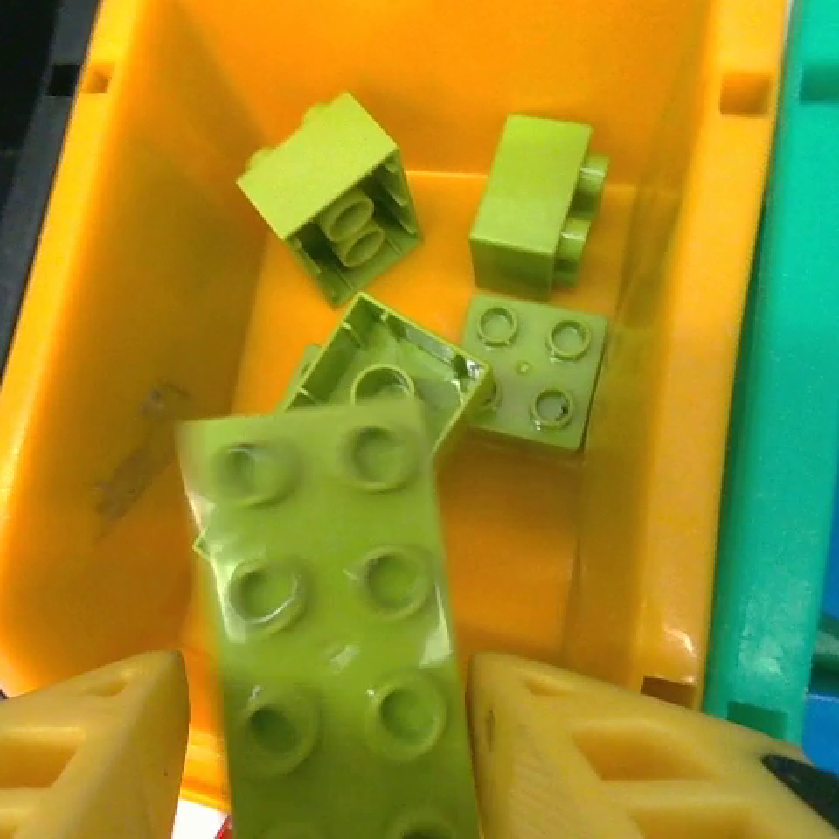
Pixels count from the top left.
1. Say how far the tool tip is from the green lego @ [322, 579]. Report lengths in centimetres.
2.2 centimetres.
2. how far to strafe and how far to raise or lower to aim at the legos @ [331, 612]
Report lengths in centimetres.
Right by 0.0 centimetres / up by 1.8 centimetres.
